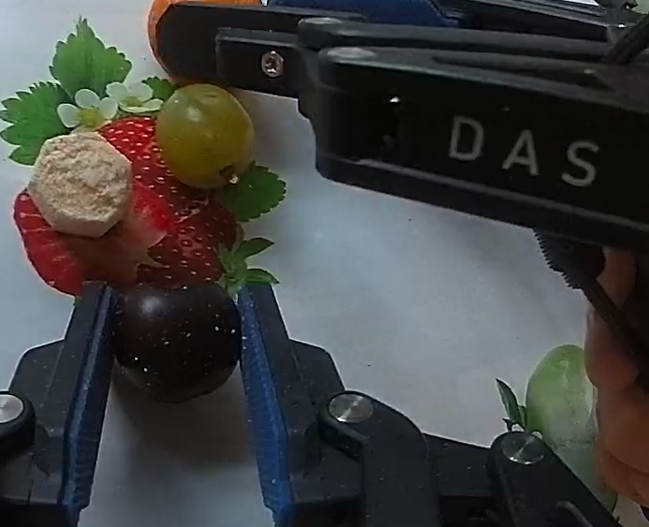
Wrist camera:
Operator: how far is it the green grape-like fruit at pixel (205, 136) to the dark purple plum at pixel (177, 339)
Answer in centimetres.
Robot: The direct distance between the green grape-like fruit at pixel (205, 136) and the dark purple plum at pixel (177, 339) works out to 5.4 centimetres.
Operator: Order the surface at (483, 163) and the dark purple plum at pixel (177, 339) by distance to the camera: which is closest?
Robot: Depth-wise, of the surface at (483, 163) and the dark purple plum at pixel (177, 339), the nearer is the surface at (483, 163).
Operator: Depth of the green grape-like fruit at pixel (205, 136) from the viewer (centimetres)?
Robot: Seen from the camera, the green grape-like fruit at pixel (205, 136) lies at a depth of 13.8 centimetres.
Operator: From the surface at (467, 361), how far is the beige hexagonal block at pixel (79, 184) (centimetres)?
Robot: The 3D distance between the surface at (467, 361) and the beige hexagonal block at pixel (79, 184) comes to 12.6 centimetres.
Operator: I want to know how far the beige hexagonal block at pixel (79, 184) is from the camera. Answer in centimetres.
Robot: Relative to the camera, the beige hexagonal block at pixel (79, 184) sits at a depth of 11.9 centimetres.
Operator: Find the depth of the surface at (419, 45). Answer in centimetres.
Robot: The depth at the surface at (419, 45) is 9.1 centimetres.
